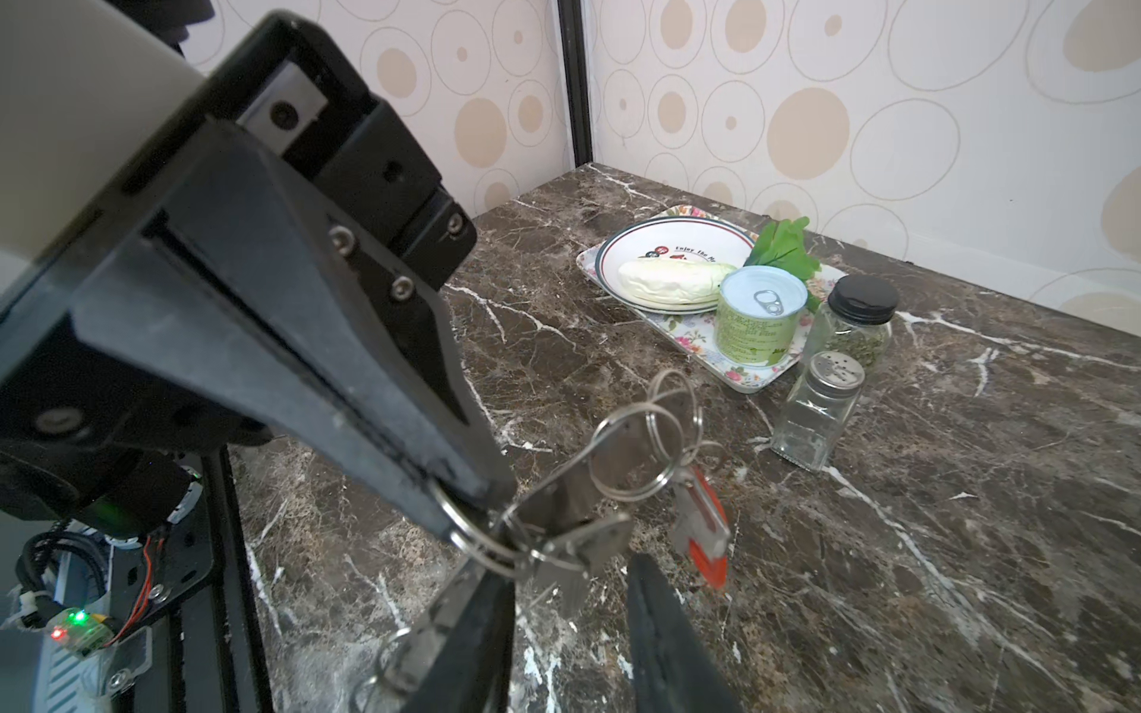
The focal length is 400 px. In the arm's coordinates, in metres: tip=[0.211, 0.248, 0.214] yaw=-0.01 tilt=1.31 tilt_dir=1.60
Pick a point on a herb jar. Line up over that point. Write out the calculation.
Herb jar: at (854, 327)
Where the gripper would land: below the image
Offset right in the image ≈ 0.203 m
Offset up in the image ≈ 0.195 m
Image right, in the arm's axes = (cos(yaw), sin(yaw)) = (cos(-0.01), sin(-0.01)) = (1.000, -0.010)
Image up, in the arm's axes = (-sin(yaw), cos(yaw)) = (0.010, 1.000)
Move = offset right * image right + offset up * image up = 0.203 * (1.000, -0.010) + 0.195 * (0.010, 1.000) = (0.205, 0.193) m
Goal = tip + move = (0.211, 0.248) + (0.205, 0.193) = (0.416, 0.441) m
Distance to move = sqrt(0.205^2 + 0.193^2) = 0.282 m
Lined up before moving (within 0.02 m)? 0.282 >= 0.02, so no
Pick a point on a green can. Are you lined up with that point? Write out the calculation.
Green can: at (762, 321)
Where the gripper would land: below the image
Offset right in the image ≈ 0.160 m
Offset up in the image ≈ 0.246 m
Image right, in the arm's axes = (cos(yaw), sin(yaw)) = (cos(-0.01), sin(-0.01)) = (1.000, -0.010)
Image up, in the arm's axes = (-sin(yaw), cos(yaw)) = (0.010, 1.000)
Move = offset right * image right + offset up * image up = 0.160 * (1.000, -0.010) + 0.246 * (0.010, 1.000) = (0.162, 0.244) m
Goal = tip + move = (0.211, 0.248) + (0.162, 0.244) = (0.373, 0.492) m
Distance to move = sqrt(0.162^2 + 0.244^2) = 0.293 m
Lined up (within 0.02 m)? 0.293 >= 0.02, so no
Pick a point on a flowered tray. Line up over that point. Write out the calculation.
Flowered tray: at (747, 382)
Where the gripper would land: below the image
Offset right in the image ≈ 0.150 m
Offset up in the image ≈ 0.228 m
Image right, in the arm's axes = (cos(yaw), sin(yaw)) = (cos(-0.01), sin(-0.01)) = (1.000, -0.010)
Image up, in the arm's axes = (-sin(yaw), cos(yaw)) = (0.010, 1.000)
Move = offset right * image right + offset up * image up = 0.150 * (1.000, -0.010) + 0.228 * (0.010, 1.000) = (0.152, 0.227) m
Goal = tip + move = (0.211, 0.248) + (0.152, 0.227) = (0.363, 0.475) m
Distance to move = sqrt(0.152^2 + 0.227^2) = 0.273 m
Lined up before moving (within 0.02 m)? 0.273 >= 0.02, so no
